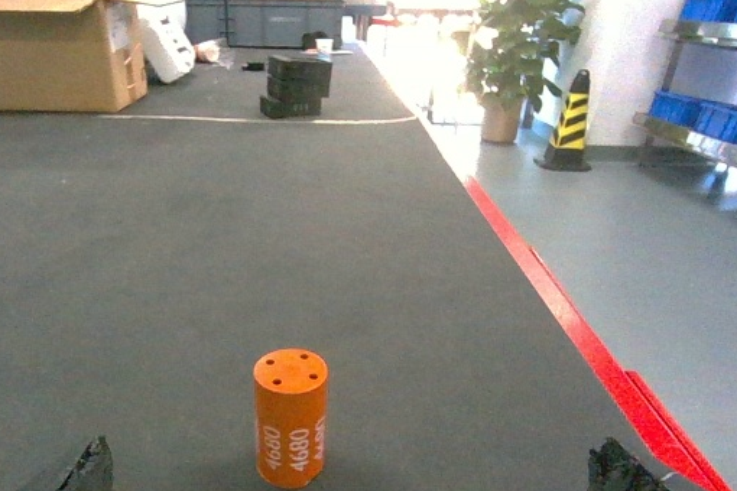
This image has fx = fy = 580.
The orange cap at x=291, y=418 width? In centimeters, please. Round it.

4 cm.

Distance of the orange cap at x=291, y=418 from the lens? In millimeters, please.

343 mm.

